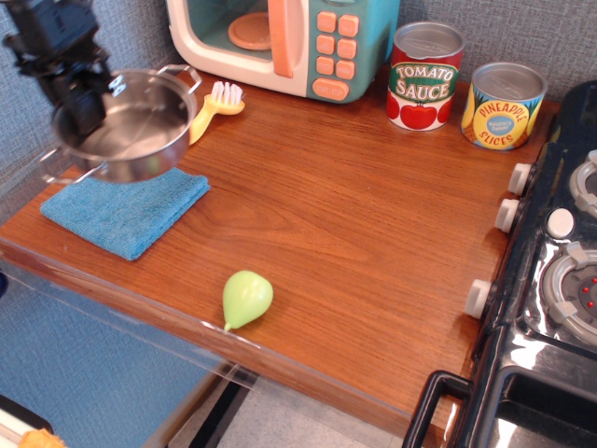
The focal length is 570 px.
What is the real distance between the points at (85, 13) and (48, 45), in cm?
3.7
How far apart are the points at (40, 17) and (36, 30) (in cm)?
0.9
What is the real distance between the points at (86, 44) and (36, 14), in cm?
3.5
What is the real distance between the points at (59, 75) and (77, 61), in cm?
3.9
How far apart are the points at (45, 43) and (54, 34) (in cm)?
0.9
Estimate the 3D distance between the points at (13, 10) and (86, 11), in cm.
4.6
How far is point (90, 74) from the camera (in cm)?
39.6
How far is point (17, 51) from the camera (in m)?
0.42
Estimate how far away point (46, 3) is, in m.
0.37
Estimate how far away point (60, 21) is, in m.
0.38
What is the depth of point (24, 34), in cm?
38.2
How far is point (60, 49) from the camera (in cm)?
38.5
